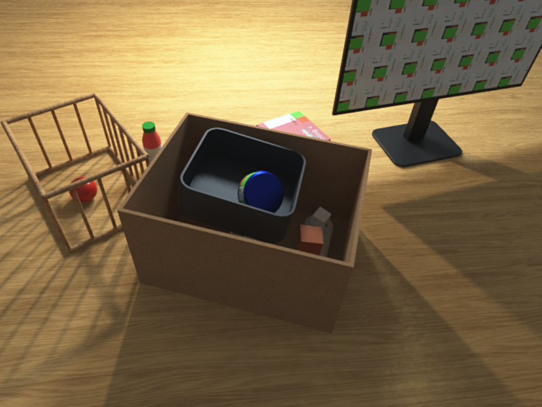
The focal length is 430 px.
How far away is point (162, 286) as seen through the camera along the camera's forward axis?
0.862m

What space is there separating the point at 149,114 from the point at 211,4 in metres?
0.833

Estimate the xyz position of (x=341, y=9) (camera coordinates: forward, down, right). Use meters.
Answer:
(1.875, -0.854, 0.312)

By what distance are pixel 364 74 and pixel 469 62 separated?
29.4cm

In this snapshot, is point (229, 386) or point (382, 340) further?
point (382, 340)

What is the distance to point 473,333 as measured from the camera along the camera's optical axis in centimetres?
83.3

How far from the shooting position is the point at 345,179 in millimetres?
926

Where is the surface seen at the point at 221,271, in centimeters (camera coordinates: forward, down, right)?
(76.5, 12.2, -8.8)

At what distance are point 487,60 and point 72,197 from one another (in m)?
1.076

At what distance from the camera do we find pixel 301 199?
100.3cm

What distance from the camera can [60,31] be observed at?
1.607m

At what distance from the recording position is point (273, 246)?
0.678 m

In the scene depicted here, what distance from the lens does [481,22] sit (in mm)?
994

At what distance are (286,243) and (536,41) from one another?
831 mm

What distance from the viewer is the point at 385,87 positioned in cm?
104.4

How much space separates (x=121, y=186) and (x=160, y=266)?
0.341 metres

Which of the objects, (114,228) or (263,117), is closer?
(114,228)

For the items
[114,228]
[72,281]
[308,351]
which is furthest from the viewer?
[114,228]

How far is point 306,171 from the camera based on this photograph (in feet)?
3.082

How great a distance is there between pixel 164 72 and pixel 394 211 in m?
0.903

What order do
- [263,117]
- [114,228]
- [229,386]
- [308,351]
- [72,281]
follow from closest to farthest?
[229,386]
[308,351]
[72,281]
[114,228]
[263,117]

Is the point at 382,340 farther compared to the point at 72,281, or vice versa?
the point at 72,281

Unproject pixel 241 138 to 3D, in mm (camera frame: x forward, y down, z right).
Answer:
(882, -135, -61)
